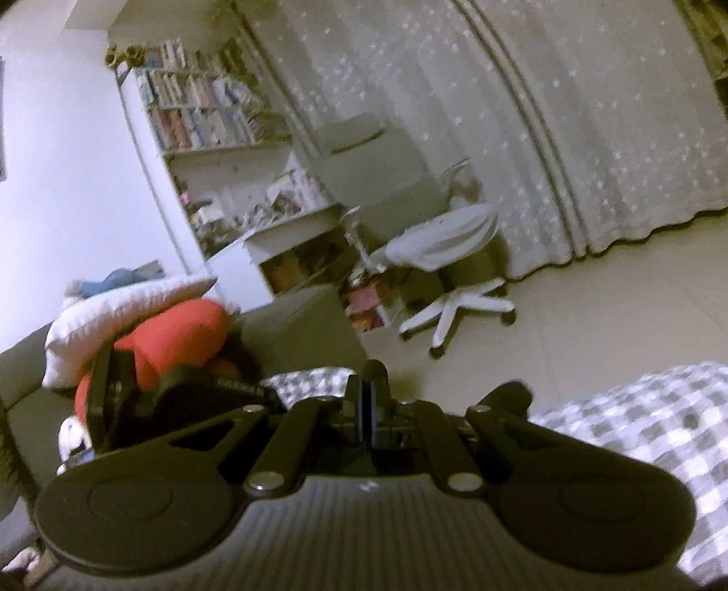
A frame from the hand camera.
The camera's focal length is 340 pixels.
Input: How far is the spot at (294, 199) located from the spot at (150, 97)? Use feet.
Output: 3.3 feet
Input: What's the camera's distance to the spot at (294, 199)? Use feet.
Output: 6.0 feet
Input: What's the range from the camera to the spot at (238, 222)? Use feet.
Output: 5.2 feet
